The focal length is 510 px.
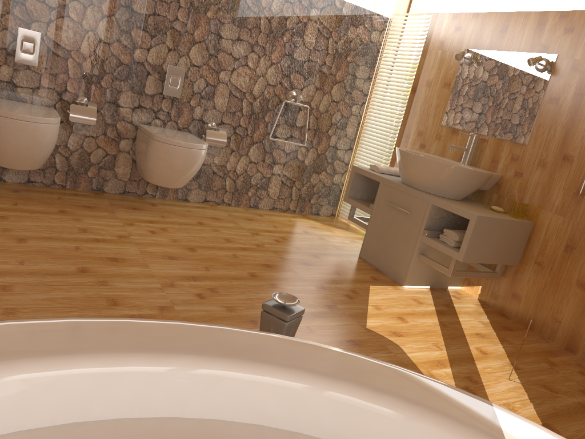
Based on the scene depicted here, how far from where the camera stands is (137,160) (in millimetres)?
3421

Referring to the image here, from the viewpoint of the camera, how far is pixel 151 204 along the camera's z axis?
3465 mm

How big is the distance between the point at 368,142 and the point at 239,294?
2.29m

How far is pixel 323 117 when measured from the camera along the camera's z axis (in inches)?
161

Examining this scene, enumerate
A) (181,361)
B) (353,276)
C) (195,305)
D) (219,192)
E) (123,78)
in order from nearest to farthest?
(181,361)
(195,305)
(353,276)
(123,78)
(219,192)

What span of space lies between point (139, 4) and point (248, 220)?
62.3 inches

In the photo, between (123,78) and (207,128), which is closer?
(123,78)

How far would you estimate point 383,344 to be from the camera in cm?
221

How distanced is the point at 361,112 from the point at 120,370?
403 cm

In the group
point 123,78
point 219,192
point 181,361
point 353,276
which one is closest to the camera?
point 181,361

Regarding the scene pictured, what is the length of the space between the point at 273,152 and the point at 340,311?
72.7 inches

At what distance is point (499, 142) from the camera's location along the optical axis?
3159mm

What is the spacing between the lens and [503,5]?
339 centimetres

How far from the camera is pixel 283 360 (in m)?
0.48

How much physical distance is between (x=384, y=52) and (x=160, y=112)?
75.6 inches

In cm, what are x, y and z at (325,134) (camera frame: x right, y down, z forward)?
(27, -70, 415)

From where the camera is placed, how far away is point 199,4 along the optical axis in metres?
3.35

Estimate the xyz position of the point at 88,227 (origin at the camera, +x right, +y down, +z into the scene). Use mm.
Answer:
(-1102, 42, 2741)

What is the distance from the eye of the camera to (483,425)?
454mm

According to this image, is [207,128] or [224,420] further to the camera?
[207,128]

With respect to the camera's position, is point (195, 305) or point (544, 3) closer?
point (195, 305)

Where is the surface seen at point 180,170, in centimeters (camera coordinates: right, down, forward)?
(-70, -31, 317)

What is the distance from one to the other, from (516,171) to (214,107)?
2056 millimetres
